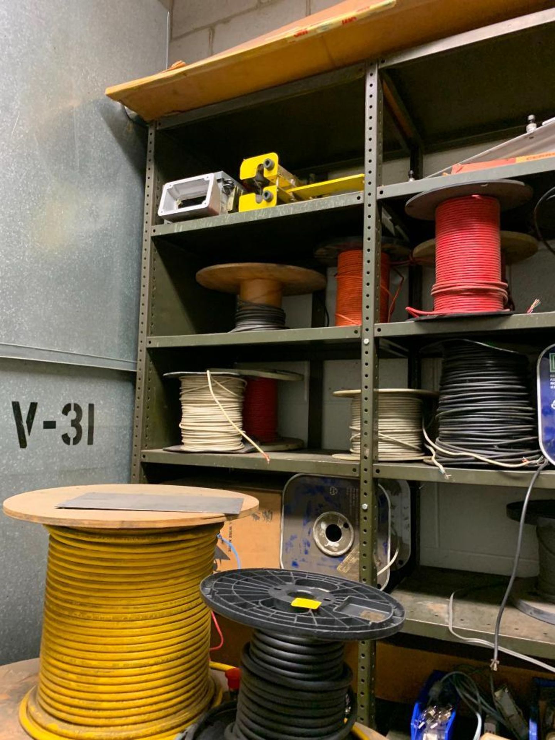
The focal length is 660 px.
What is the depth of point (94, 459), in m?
1.979
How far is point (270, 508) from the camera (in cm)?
191.0
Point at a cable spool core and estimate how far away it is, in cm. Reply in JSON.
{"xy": [259, 290], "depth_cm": 211.8}
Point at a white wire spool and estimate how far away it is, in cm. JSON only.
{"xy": [391, 424], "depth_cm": 177.9}
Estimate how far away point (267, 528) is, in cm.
190.7
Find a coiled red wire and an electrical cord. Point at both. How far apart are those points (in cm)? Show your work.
Coiled red wire: at (468, 258), depth ~ 162.7 cm
Electrical cord: at (515, 565), depth ~ 153.8 cm
Offset in the image plane ~ 73.9 cm
Depth offset = 162.7 - 153.8 = 8.9 cm
Straight-line distance = sqrt(offset in the image plane**2 + depth offset**2) = sqrt(73.9**2 + 8.9**2) = 74.4 cm
